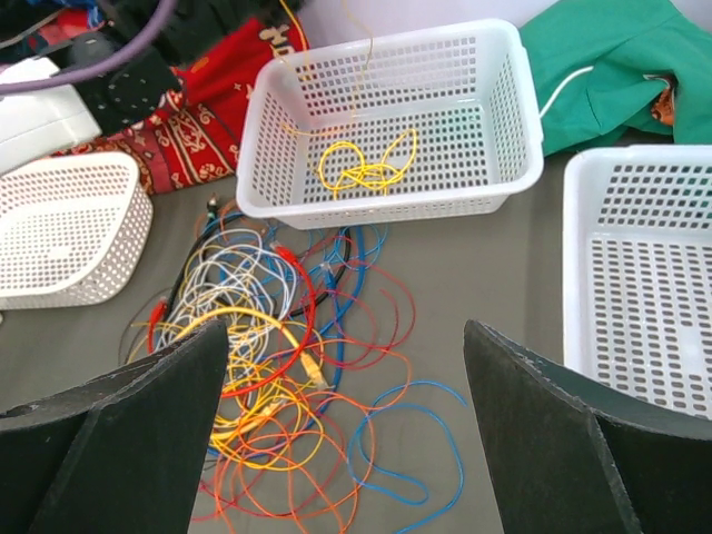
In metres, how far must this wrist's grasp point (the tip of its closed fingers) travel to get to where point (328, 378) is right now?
0.361

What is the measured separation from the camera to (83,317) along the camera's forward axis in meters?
0.613

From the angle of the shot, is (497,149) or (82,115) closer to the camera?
(82,115)

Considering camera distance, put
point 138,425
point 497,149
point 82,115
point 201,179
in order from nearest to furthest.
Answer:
point 138,425, point 82,115, point 497,149, point 201,179

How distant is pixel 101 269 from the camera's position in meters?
0.560

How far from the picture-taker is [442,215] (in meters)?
0.539

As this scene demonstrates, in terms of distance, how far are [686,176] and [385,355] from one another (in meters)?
0.365

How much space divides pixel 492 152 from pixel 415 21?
26.2 centimetres

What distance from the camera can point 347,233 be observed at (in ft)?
1.938

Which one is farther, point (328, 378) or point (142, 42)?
point (328, 378)

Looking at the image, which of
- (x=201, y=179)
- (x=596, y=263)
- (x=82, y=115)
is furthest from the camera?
(x=201, y=179)

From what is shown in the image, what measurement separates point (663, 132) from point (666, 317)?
0.244 m

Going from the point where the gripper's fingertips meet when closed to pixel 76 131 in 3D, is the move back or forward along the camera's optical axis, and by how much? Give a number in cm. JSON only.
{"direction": "forward", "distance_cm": 19.1}

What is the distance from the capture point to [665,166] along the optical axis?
44.1 centimetres

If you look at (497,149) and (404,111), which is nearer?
(497,149)

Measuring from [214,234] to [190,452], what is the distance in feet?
1.838

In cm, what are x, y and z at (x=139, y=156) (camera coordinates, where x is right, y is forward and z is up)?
(-34.3, 68.6, 18.1)

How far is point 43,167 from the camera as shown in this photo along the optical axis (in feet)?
2.243

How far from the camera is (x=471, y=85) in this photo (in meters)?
0.614

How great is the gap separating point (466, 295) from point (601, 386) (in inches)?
16.86

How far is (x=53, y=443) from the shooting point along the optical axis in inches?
2.41

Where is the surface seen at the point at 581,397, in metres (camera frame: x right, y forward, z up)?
(0.043, 0.083, -0.024)

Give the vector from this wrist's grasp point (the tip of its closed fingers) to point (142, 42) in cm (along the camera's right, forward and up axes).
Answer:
(-16.4, 19.1, 20.0)

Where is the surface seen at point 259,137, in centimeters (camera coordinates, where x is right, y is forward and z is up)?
(-12.7, 57.4, 17.6)

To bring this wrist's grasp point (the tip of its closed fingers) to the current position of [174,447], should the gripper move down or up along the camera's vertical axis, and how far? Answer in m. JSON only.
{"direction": "down", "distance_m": 0.022}

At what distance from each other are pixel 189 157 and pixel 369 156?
0.282m

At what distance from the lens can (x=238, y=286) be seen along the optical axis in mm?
575
